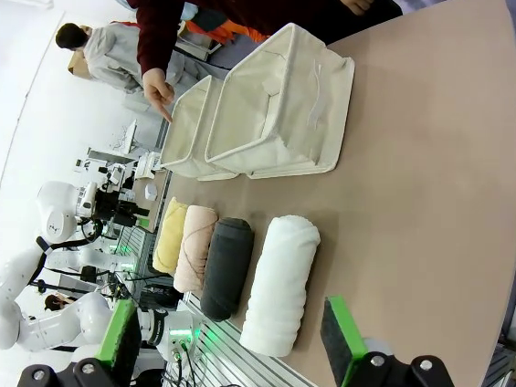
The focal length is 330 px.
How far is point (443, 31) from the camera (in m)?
0.361
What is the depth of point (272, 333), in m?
0.465
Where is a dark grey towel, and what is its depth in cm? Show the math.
Pixel: (231, 245)
Edges: (216, 321), (237, 219)
Span in pixels = √((237 - 216)² + (321 - 219)²) = 104 px
Real span ≈ 20.9 cm
Depth = focal length × real span / span in pixels = 330 × 20.9 / 104 = 66.3 cm
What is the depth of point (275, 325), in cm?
46.6
